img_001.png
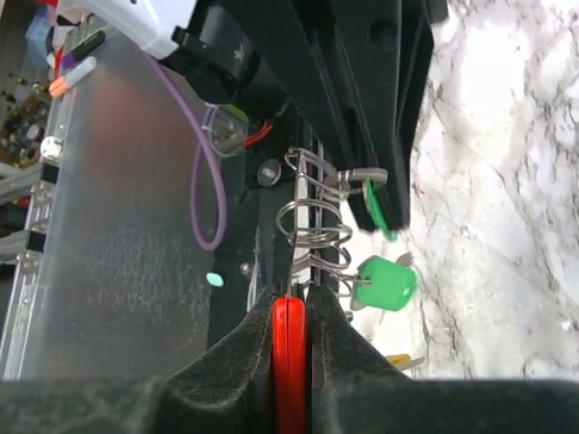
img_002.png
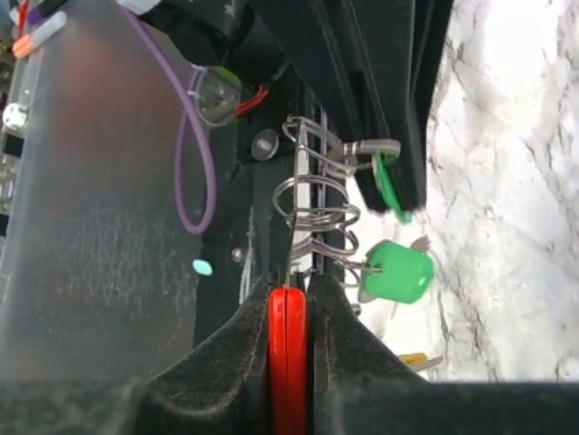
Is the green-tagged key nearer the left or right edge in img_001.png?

Right.

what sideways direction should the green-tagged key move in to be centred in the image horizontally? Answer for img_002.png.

Left.

